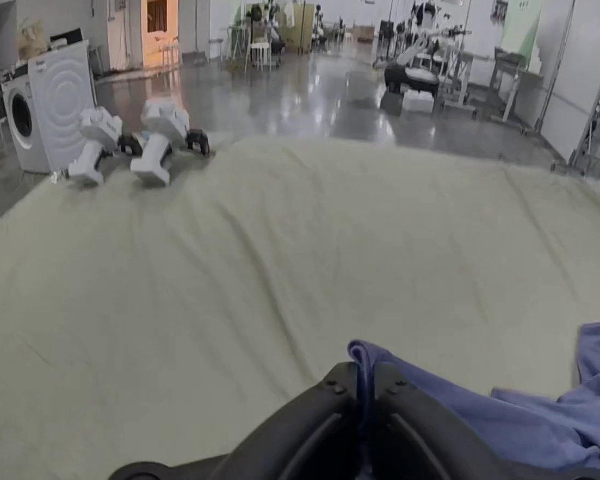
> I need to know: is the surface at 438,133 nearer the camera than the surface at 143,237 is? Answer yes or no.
no
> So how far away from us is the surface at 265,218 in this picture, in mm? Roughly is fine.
560 millimeters
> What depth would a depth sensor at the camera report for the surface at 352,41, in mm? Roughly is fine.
5459 millimeters
